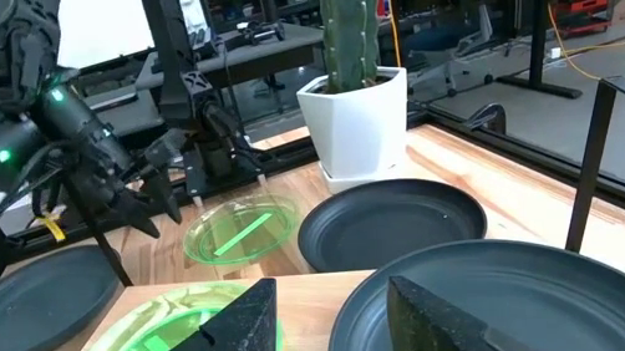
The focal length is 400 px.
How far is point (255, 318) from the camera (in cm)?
7.8
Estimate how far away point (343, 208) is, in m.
0.503
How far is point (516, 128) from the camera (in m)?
2.496
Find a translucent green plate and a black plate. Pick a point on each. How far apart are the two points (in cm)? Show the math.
Translucent green plate: at (247, 225), depth: about 55.1 cm
Black plate: at (396, 217), depth: about 48.3 cm
Offset across the image: about 18.8 cm
Depth offset = 55.1 - 48.3 = 6.8 cm
Total distance = sqrt(offset across the image^2 + depth offset^2) = sqrt(18.8^2 + 6.8^2) = 20.0 cm
